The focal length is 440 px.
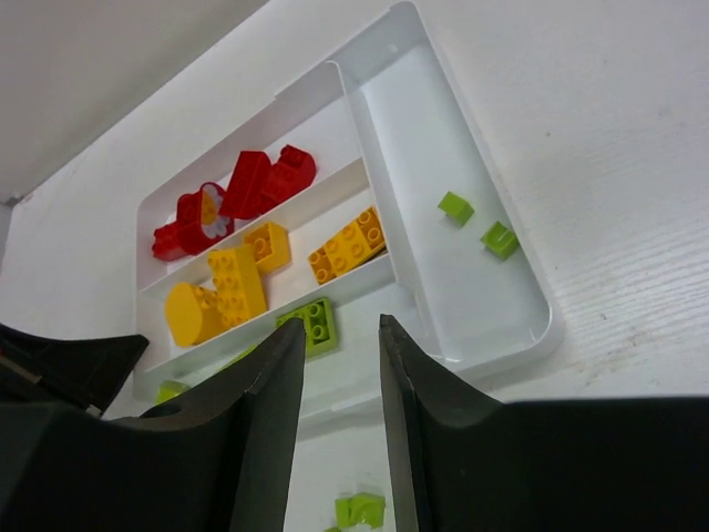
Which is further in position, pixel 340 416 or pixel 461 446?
pixel 340 416

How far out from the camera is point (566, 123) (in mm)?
271

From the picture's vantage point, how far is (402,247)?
0.977 feet

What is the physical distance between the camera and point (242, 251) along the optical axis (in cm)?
35.0

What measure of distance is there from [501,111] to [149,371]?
350mm

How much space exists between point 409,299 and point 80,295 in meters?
0.451

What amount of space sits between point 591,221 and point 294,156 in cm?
22.4

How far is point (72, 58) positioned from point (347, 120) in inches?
16.66

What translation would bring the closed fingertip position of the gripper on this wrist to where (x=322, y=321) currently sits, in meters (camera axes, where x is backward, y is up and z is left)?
(-0.160, -0.018, 0.019)

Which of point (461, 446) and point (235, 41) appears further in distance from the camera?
point (235, 41)

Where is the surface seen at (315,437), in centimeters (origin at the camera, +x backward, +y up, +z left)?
(-30.5, -11.7, 2.9)

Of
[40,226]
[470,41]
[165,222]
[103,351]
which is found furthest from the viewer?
[40,226]

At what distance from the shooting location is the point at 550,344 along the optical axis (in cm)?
24.2

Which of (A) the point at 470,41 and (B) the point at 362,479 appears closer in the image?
(B) the point at 362,479

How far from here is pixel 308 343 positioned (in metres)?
0.305

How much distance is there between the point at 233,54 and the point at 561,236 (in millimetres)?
428

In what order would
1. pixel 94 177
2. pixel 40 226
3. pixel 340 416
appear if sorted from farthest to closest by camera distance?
pixel 40 226
pixel 94 177
pixel 340 416

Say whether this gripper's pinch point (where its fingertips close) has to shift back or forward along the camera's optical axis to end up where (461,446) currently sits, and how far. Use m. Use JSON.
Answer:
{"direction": "back", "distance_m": 0.104}

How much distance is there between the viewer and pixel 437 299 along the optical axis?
0.929 ft

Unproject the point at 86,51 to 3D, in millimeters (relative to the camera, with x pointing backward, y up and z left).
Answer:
(-545, 274, 340)

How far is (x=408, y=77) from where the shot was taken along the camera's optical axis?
350 mm

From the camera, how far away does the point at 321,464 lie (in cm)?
29.7

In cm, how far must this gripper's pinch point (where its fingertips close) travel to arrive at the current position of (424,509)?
8.6

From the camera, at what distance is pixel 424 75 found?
34.2 cm

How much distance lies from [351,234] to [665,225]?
186mm

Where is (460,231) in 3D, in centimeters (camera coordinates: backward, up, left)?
(-28.9, 2.5, -6.8)

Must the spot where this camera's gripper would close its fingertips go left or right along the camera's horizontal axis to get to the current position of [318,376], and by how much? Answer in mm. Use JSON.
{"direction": "left", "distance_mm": 22}
